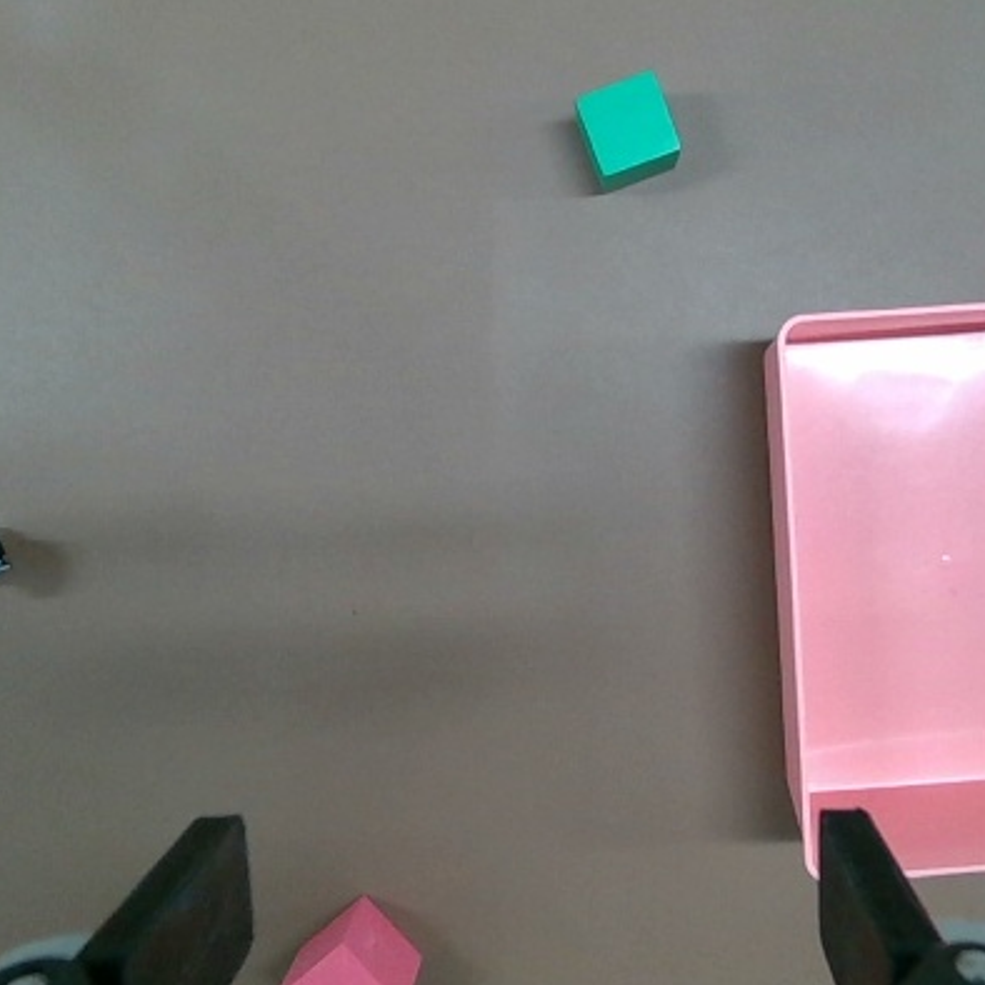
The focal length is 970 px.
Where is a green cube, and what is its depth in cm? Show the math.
Pixel: (628, 126)
Endpoints: (613, 85), (644, 175)
Size in pixels = sqrt((644 - 613)**2 + (175 - 85)**2) = 95 px
True size ~ 5.4 cm
Depth = focal length * true size / size in pixels = 970 * 5.4 / 95 = 55.1 cm
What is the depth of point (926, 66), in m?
0.606
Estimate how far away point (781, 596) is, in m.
0.622
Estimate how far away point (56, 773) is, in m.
0.655
